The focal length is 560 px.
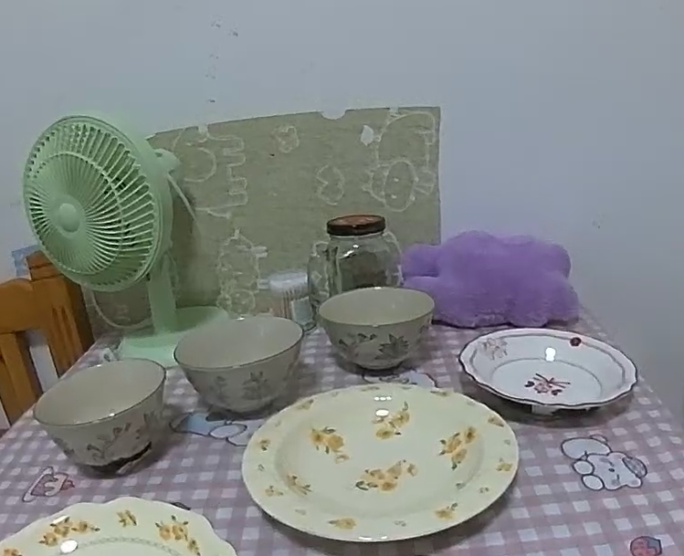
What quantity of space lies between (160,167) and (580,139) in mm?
535

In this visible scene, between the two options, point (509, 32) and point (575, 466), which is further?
point (509, 32)

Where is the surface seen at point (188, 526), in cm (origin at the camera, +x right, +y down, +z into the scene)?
(-10.4, 15.6, 33.2)

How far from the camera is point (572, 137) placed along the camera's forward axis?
0.716 metres

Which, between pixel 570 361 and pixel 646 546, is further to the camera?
pixel 570 361

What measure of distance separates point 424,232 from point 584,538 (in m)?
0.512

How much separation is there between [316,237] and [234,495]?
1.457ft

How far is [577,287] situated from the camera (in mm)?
772

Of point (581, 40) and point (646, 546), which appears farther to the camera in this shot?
point (581, 40)

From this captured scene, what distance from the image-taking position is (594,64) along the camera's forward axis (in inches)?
26.92

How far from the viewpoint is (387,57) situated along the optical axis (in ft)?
2.341

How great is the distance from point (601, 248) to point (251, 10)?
590 mm

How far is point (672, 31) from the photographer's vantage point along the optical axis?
2.139ft

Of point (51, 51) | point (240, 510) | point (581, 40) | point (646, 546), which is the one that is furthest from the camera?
point (51, 51)

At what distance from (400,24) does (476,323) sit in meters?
0.412

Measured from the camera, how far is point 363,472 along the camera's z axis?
416mm

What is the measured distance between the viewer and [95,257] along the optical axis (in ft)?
1.961

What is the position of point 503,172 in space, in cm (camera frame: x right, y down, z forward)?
(21.4, -15.1, 74.1)

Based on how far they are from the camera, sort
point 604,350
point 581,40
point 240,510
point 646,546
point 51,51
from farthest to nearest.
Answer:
1. point 51,51
2. point 581,40
3. point 604,350
4. point 240,510
5. point 646,546

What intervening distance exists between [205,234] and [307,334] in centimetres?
22.4

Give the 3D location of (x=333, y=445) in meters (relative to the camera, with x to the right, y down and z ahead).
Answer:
(-0.008, 0.137, 0.448)

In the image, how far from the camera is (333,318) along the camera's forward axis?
62.0 centimetres

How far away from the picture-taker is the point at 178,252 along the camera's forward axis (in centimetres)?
81.3
